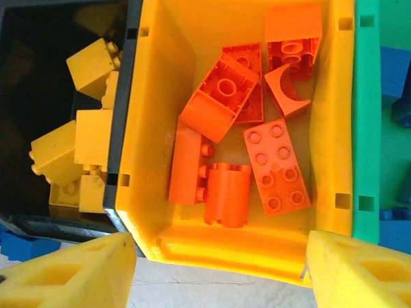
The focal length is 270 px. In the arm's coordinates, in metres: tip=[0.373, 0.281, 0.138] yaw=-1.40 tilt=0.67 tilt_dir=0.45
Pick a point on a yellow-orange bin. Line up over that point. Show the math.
Yellow-orange bin: at (163, 46)
Spot straight below the gripper: (251, 217)
Error right in the image ~ -0.048 m
Error up in the image ~ 0.113 m
Image right, in the arm's axes = (cos(yaw), sin(yaw)) = (cos(-1.40), sin(-1.40)) = (0.170, -0.985)
Image up, in the arm's axes = (-sin(yaw), cos(yaw)) = (0.985, 0.170)
Move = error right * image right + error up * image up = -0.048 * (0.170, -0.985) + 0.113 * (0.985, 0.170) = (0.103, 0.066) m
New position = tip + move = (0.373, 0.281) + (0.103, 0.066) = (0.476, 0.347) m
Distance to move = sqrt(0.103**2 + 0.066**2) = 0.122 m
Lined up already (within 0.02 m)? 0.122 >= 0.02, so no
